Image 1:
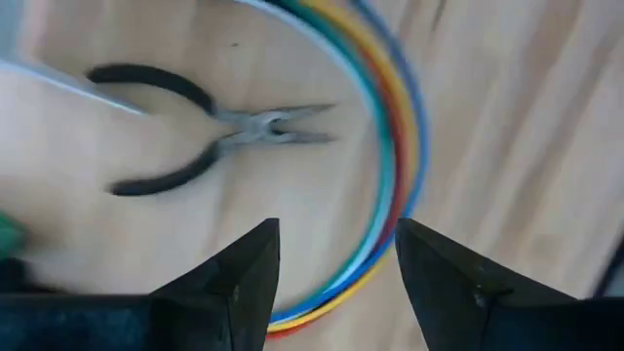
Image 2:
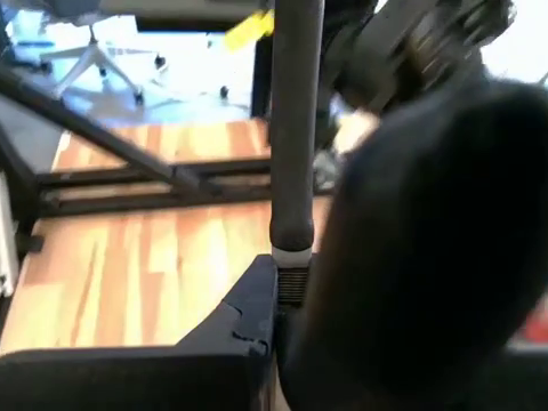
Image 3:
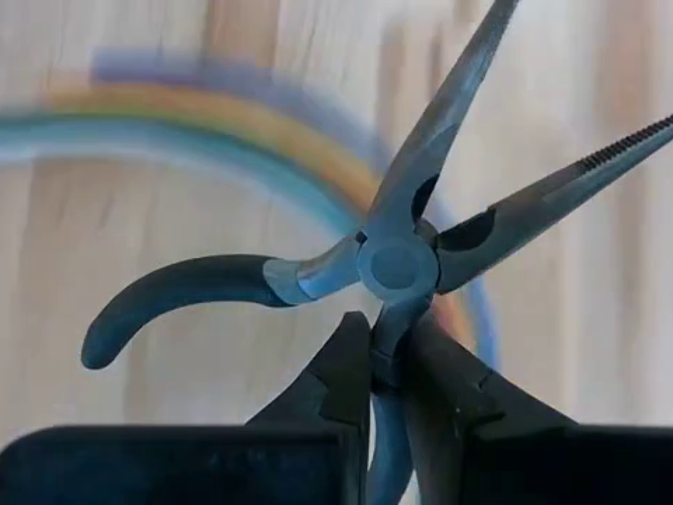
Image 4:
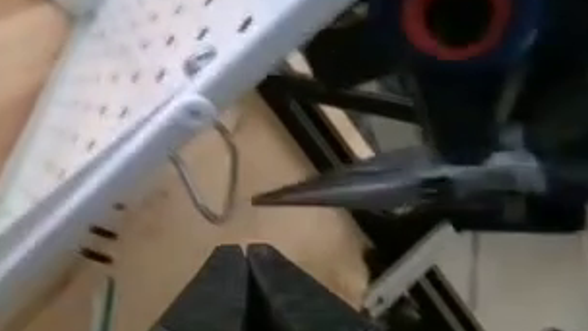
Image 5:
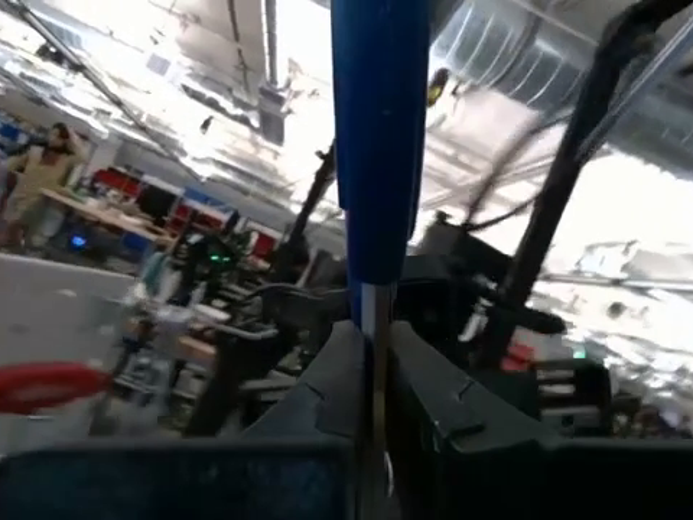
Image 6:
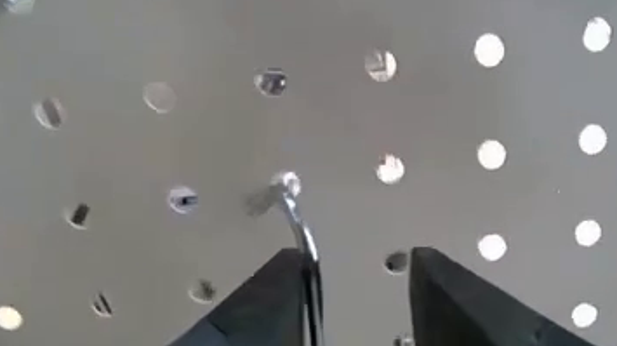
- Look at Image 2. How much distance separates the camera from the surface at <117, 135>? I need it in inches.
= 16.3
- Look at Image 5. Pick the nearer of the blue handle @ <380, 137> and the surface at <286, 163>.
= blue handle @ <380, 137>
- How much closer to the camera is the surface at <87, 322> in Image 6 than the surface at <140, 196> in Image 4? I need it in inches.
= 12.7
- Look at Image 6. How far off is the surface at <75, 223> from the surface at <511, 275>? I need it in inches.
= 4.5
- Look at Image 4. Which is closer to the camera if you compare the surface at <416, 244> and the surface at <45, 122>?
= surface at <45, 122>
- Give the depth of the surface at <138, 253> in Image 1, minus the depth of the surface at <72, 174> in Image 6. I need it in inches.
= 3.5
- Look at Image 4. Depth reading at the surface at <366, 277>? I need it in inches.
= 27.9
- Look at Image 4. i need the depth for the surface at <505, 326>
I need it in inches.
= 136.2
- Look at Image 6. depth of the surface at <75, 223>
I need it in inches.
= 5.5
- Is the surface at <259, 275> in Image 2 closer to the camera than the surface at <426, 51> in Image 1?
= yes
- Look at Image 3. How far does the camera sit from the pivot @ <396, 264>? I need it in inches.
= 3.3
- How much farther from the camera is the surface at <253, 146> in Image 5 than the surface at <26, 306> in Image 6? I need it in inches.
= 193.9
